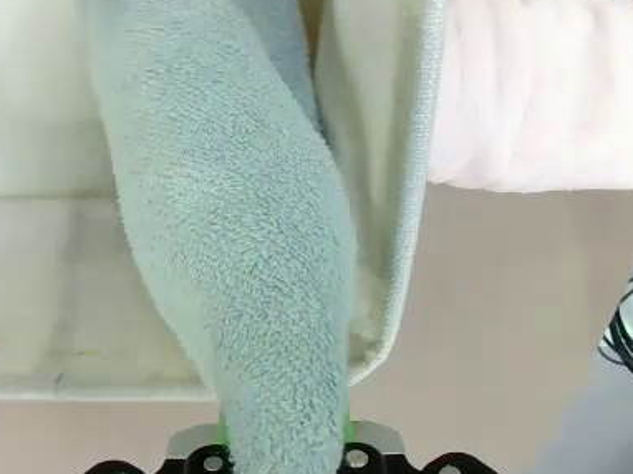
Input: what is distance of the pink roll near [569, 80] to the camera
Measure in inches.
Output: 9.7 inches, roughly.
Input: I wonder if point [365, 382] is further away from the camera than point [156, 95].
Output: yep
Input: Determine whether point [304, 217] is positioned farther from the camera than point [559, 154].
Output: nope
